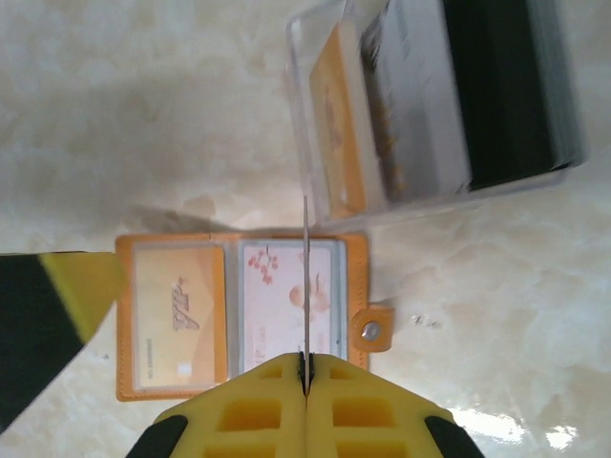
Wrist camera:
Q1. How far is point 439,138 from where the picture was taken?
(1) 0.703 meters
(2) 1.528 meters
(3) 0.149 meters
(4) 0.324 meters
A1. 3

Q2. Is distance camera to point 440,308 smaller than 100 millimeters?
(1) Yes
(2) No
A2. 2

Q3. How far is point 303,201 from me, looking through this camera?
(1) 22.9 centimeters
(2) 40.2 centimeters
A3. 1

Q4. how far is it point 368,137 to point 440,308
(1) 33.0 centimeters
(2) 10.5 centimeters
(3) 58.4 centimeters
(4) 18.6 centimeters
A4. 2

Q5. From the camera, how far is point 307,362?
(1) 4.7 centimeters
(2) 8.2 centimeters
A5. 2

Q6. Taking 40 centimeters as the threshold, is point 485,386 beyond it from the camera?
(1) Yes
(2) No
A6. 2

